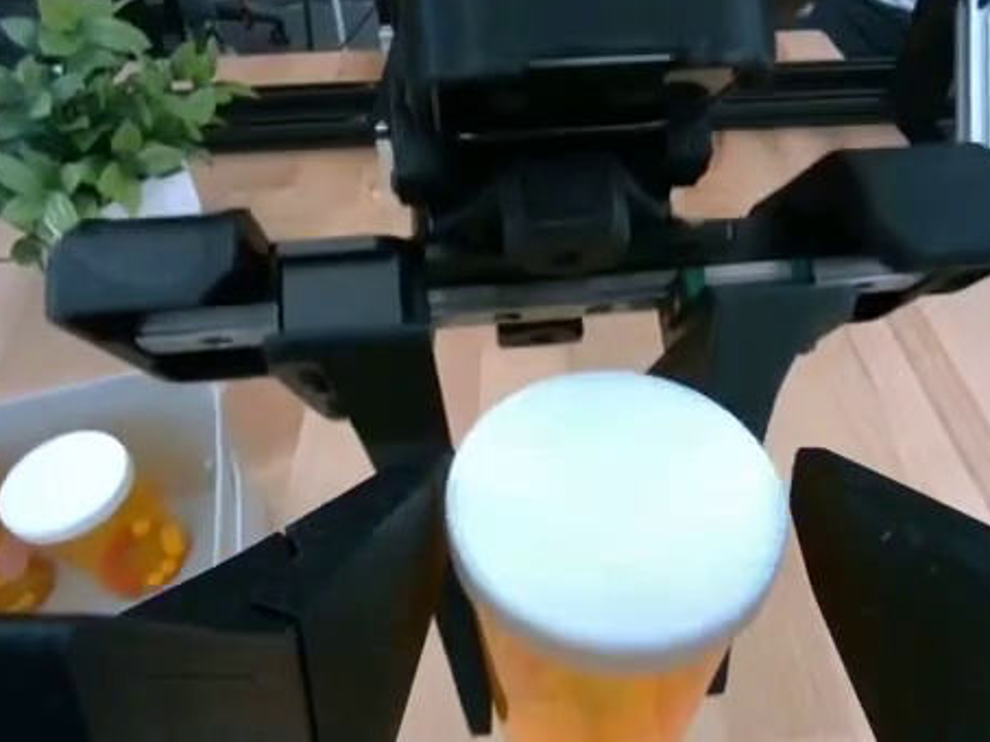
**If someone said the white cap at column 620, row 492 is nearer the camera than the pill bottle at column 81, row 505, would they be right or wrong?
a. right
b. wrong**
a

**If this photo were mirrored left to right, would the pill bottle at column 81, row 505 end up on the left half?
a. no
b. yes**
a

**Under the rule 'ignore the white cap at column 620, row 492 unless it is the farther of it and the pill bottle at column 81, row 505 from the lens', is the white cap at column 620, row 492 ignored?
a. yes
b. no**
a

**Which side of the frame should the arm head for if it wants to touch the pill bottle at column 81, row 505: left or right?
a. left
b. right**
a

